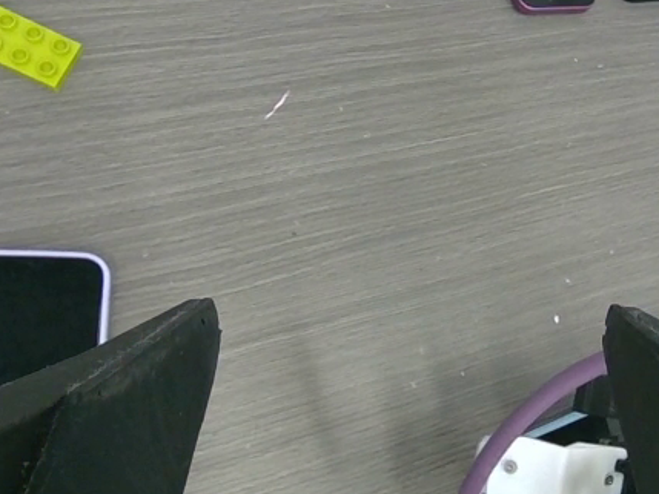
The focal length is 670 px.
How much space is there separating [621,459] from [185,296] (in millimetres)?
260

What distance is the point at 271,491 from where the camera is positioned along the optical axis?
39.9 centimetres

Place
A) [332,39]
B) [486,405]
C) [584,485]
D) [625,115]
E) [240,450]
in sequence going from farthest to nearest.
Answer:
[625,115]
[332,39]
[486,405]
[240,450]
[584,485]

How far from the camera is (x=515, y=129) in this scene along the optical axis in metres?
0.47

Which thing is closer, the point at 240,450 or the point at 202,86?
the point at 240,450

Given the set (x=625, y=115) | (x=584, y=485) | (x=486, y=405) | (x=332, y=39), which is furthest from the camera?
(x=625, y=115)

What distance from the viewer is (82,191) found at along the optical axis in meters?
0.41

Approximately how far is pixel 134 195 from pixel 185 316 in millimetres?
299

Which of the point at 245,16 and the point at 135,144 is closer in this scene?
the point at 135,144

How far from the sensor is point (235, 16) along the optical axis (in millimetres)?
451

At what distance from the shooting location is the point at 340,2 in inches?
18.38

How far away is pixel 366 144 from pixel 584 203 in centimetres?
16.9

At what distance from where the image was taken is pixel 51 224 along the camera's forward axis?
0.41 metres

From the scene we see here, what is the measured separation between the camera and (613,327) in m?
0.14

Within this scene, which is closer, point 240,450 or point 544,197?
point 240,450

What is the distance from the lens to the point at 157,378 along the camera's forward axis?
0.12 metres

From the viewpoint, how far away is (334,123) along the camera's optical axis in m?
0.45

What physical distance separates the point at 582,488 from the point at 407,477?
0.15 meters

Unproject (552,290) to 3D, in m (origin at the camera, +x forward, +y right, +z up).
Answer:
(0.454, 0.158, -0.031)

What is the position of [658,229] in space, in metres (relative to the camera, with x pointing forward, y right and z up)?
(0.479, 0.252, 0.013)

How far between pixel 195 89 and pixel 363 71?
0.11m

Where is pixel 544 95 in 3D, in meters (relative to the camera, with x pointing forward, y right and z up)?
(0.483, 0.163, 0.115)

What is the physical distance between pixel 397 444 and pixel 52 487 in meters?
0.35
